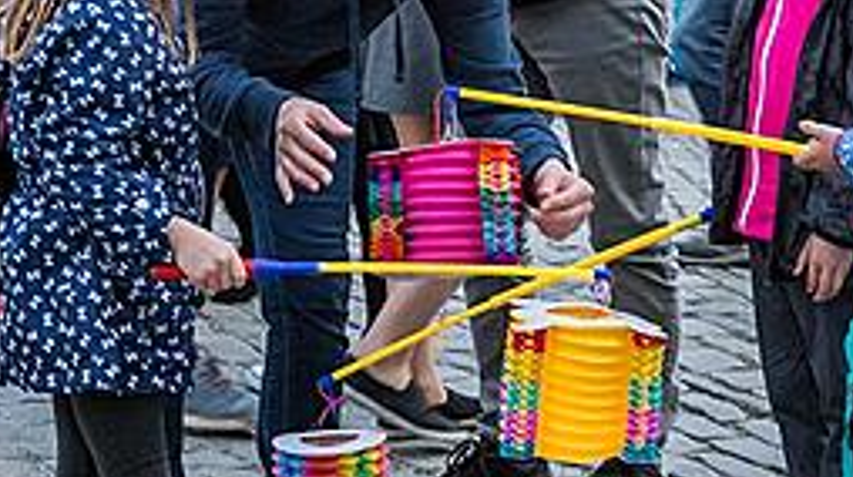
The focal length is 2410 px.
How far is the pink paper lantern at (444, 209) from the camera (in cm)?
388.9
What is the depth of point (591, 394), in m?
3.75
